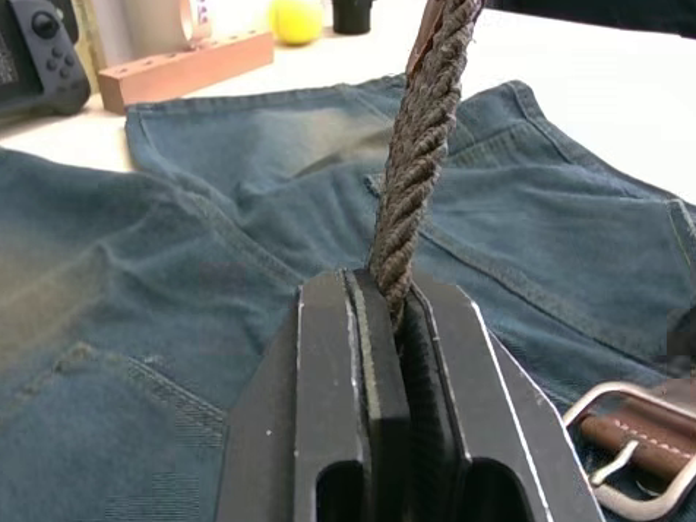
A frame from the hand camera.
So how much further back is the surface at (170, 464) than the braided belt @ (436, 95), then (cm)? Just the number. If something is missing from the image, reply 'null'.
12.5

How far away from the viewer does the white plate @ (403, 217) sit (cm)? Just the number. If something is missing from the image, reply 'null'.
null

